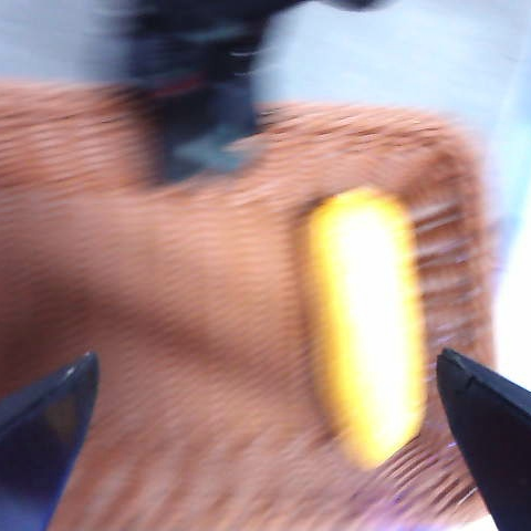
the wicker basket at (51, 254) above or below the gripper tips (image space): above
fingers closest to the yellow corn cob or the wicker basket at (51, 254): the yellow corn cob
